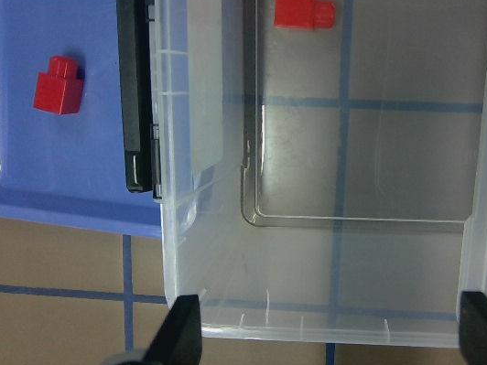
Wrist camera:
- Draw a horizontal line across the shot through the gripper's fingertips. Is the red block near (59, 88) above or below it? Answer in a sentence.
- The red block near (59, 88) appears above the gripper's fingertips in the shot.
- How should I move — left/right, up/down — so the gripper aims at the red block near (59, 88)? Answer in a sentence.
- To center the red block near (59, 88) on the tool axis, the gripper moves 255 millimeters to the left and 89 millimeters up.
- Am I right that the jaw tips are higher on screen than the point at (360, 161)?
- No.
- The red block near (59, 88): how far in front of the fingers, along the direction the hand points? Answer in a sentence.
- To be level with the red block near (59, 88), the gripper must still advance 283 millimeters.
